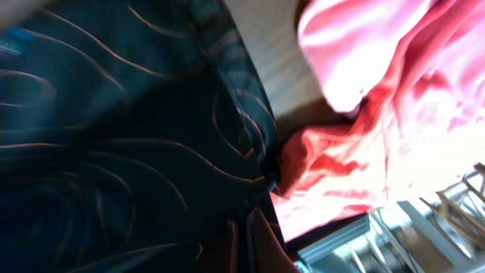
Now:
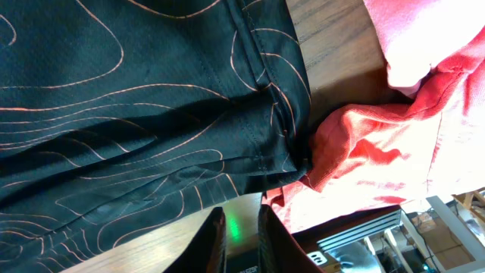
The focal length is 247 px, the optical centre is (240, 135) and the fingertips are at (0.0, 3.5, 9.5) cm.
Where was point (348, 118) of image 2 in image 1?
[306, 138]
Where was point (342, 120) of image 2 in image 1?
[301, 140]
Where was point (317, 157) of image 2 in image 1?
[284, 171]
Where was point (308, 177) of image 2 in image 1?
[278, 188]
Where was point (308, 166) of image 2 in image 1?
[277, 178]
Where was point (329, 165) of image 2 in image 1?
[293, 177]
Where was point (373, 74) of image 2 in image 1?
[320, 103]
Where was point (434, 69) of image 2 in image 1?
[366, 97]
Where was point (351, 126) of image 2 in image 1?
[310, 144]
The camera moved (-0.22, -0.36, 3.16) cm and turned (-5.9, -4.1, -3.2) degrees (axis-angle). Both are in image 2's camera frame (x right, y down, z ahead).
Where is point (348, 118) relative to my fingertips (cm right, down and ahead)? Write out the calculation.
Match in image 1: (306, 138)
Lens distortion: small
Without the rotation = (306, 138) rotated by (5.9, 4.1, 3.2) degrees = (326, 117)
Parallax in x = 326 - 348 = -22 px
Pixels from centre = 326 - 240 = 86 px
Depth = (focal length · move right - pixels from centre · move ahead) / parallax = (247 · (-0.22) - 86 · 3.16) / (-22) = (-54.34 - 271.76) / (-22) = -326.1 / (-22) = 14.8 cm
Right of the camera = (x - centre x) · depth / focal length = (348 - 240) · 14.8 / 247 = 6.5 cm
Down from the camera = (y - centre y) · depth / focal length = (118 - 135) · 14.8 / 247 = -1.0 cm
From the fingertips = (right, down, depth) - fingertips = (6.5, -1.0, 14.8) - (0.0, 3.5, 9.5) = (6.5, -4.5, 5.3) cm
Between the fingers? no
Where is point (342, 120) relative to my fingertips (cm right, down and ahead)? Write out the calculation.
Match in image 1: (301, 140)
Lens distortion: small
Without the rotation = (301, 140) rotated by (5.9, 4.1, 3.2) degrees = (321, 118)
Parallax in x = 321 - 342 = -21 px
Pixels from centre = 321 - 240 = 81 px
Depth = (focal length · move right - pixels from centre · move ahead) / parallax = (247 · (-0.22) - 81 · 3.16) / (-21) = (-54.34 - 255.96) / (-21) = -310.3 / (-21) = 14.8 cm
Right of the camera = (x - centre x) · depth / focal length = (342 - 240) · 14.8 / 247 = 6.1 cm
Down from the camera = (y - centre y) · depth / focal length = (120 - 135) · 14.8 / 247 = -0.9 cm
From the fingertips = (right, down, depth) - fingertips = (6.1, -0.9, 14.8) - (0.0, 3.5, 9.5) = (6.1, -4.4, 5.3) cm
Between the fingers? no
